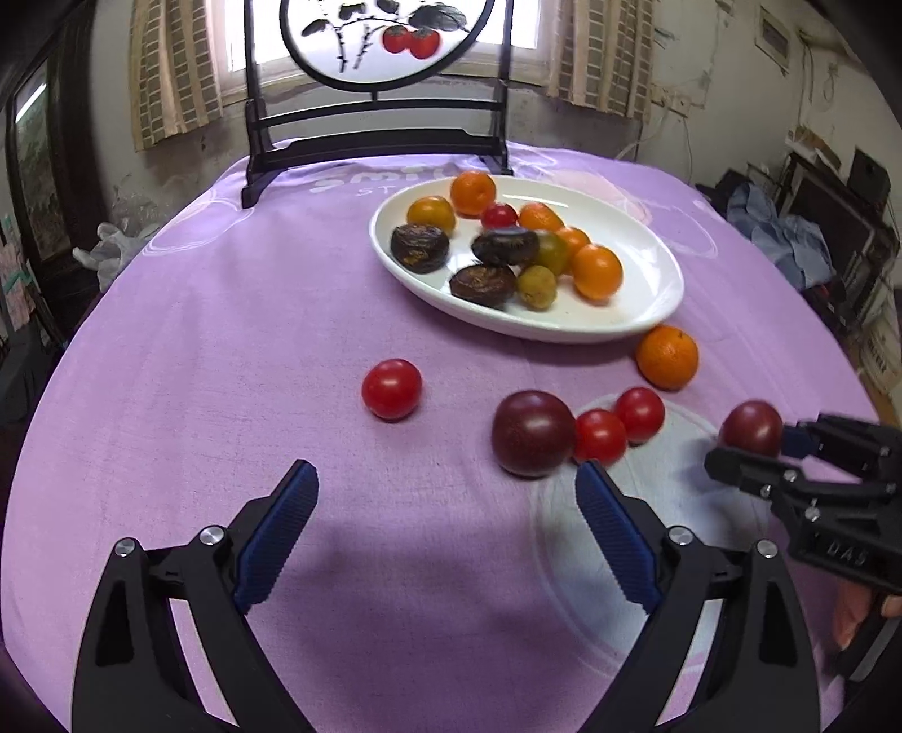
- Judging by the image, how wide do you think the red tomato at column 393, row 385 is?
- 2.9 centimetres
- Which is farther from the spot the photo was taken from, the red tomato at column 393, row 385 or the white plate at column 649, row 294?
- the white plate
